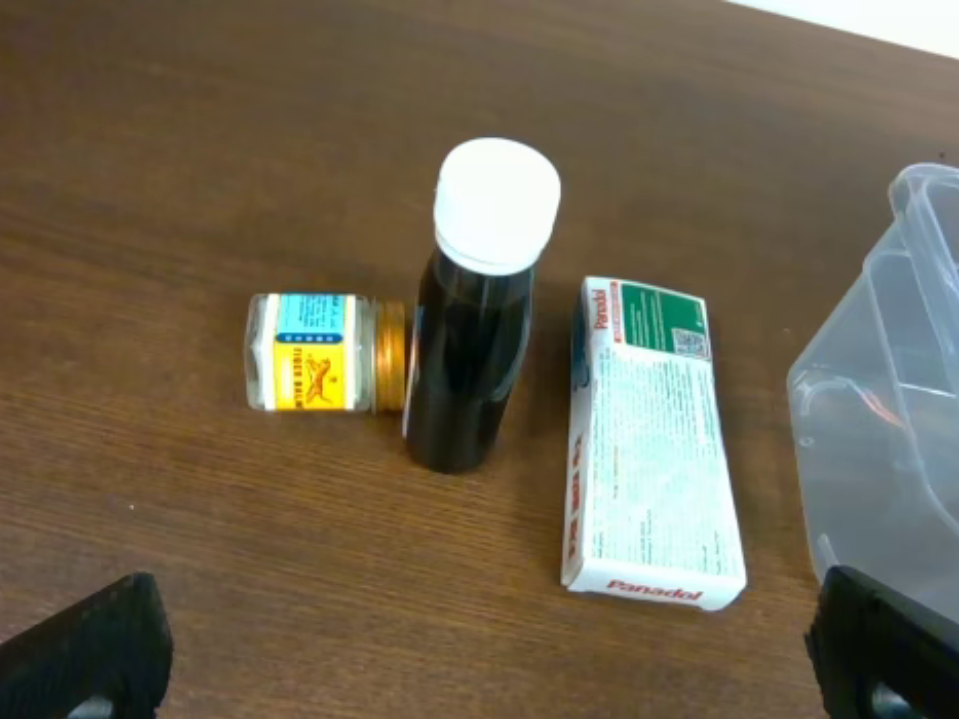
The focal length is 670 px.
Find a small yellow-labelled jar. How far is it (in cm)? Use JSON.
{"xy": [323, 337], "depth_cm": 21.2}
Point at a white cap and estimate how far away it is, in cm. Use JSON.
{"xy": [497, 192], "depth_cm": 16.0}
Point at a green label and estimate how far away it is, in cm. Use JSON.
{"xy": [662, 315], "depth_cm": 26.0}
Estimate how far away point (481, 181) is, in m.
0.161
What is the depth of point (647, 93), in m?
0.423
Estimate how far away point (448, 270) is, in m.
0.170
